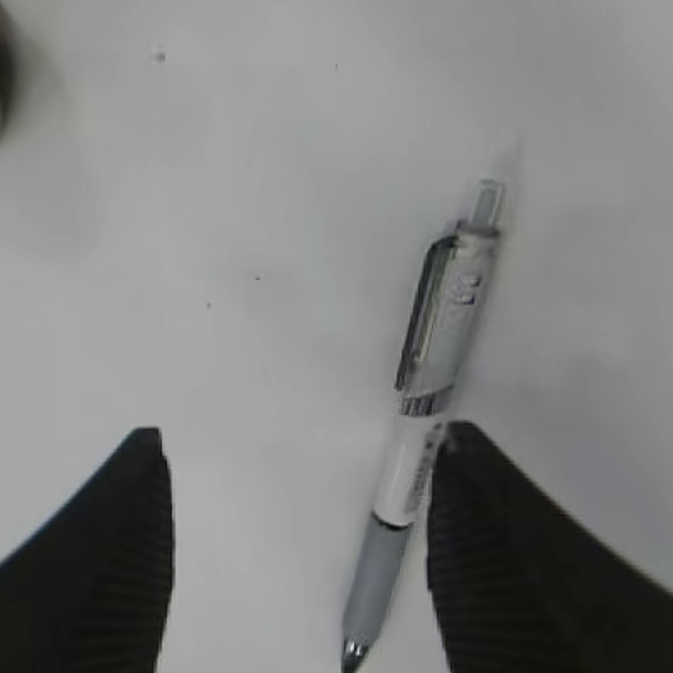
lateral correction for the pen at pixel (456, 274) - right
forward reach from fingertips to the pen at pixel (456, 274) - 9cm
